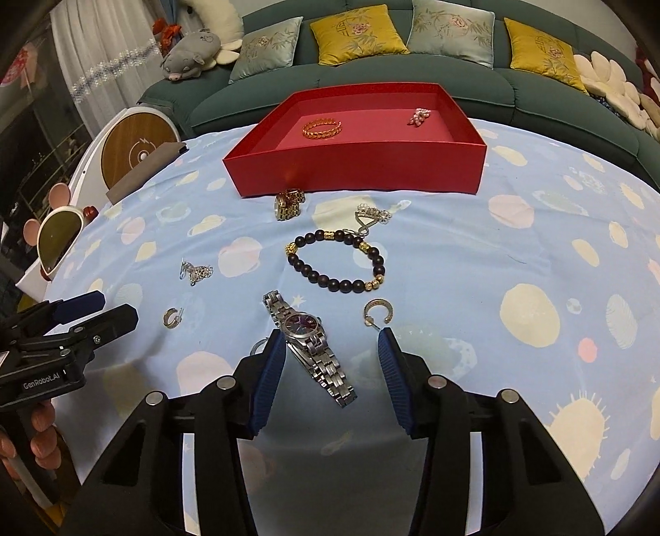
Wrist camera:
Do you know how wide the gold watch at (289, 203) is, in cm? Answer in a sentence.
The true width of the gold watch at (289, 203) is 2.4 cm.

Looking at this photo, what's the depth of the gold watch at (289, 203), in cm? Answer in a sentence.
Along the camera's viewing axis, the gold watch at (289, 203) is 21.7 cm out.

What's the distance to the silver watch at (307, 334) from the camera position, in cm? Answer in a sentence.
The silver watch at (307, 334) is at a depth of 14.0 cm.

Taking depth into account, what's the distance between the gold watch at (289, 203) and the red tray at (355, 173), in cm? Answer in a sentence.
Taking depth into account, the gold watch at (289, 203) and the red tray at (355, 173) are 6.3 cm apart.

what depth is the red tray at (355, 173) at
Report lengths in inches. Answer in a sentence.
In camera coordinates, the red tray at (355, 173) has a depth of 8.2 in.

